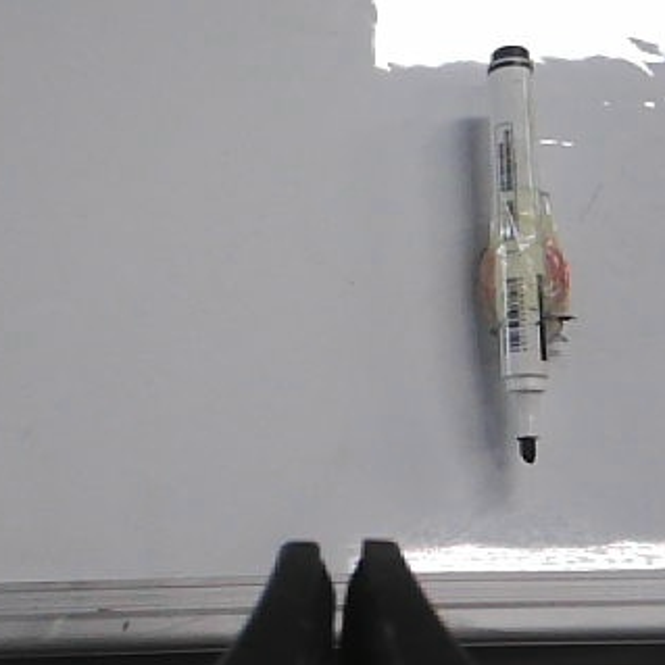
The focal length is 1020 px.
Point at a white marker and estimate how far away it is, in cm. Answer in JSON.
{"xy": [526, 272], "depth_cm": 31.9}
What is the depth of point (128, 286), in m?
0.336
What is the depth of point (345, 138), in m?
0.353
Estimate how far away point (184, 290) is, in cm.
33.7
